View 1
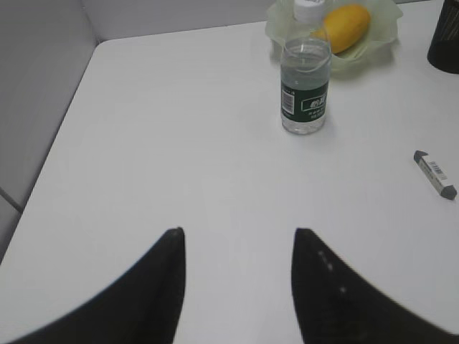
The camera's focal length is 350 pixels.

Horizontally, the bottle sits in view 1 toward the right.
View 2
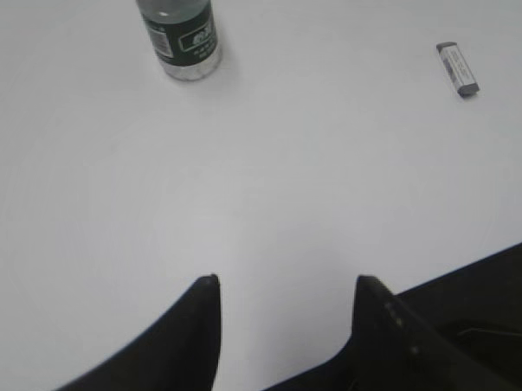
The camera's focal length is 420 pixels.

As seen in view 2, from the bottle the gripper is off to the right.
